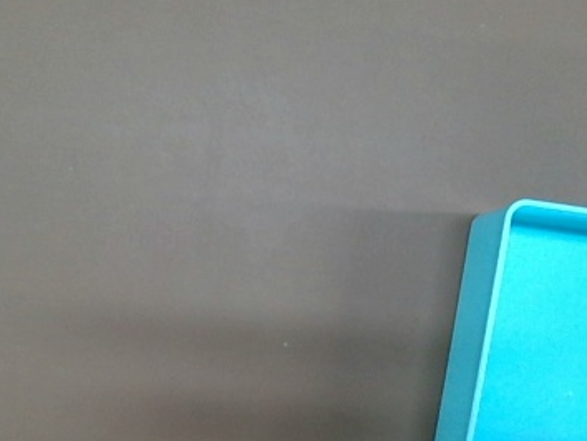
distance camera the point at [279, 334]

563 millimetres.

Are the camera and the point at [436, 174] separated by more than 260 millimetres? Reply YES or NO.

YES.

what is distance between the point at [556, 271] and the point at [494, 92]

165 millimetres.

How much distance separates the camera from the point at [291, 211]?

564 millimetres.

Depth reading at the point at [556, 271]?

576 millimetres.

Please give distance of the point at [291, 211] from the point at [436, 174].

130 millimetres.

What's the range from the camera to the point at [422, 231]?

571 millimetres.

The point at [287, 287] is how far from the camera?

564 millimetres.

